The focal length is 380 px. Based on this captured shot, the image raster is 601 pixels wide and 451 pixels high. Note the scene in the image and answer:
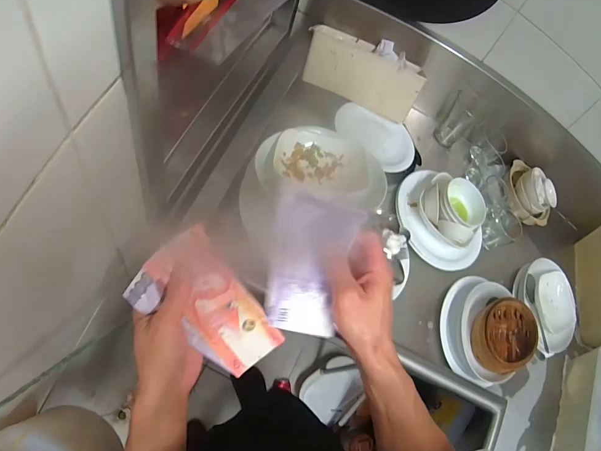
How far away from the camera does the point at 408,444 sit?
0.344 metres

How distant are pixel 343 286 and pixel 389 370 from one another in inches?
3.78

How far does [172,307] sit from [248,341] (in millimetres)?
97

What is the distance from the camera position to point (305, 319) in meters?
0.379

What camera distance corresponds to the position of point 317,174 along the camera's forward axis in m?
0.621

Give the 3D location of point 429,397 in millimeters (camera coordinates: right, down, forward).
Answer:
(404, 482, 990)

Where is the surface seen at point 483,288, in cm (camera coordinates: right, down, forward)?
(38.6, 12.0, 71.8)

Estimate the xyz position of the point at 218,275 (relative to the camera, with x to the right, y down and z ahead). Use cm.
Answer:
(-7.4, 4.5, 33.8)

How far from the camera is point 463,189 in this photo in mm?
771

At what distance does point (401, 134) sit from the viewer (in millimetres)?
823

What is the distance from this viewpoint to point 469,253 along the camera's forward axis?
0.778 meters

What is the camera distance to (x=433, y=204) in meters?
0.742

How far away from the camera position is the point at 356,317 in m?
0.352

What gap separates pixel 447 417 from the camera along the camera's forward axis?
0.967m

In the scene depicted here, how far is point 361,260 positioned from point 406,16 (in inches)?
27.16
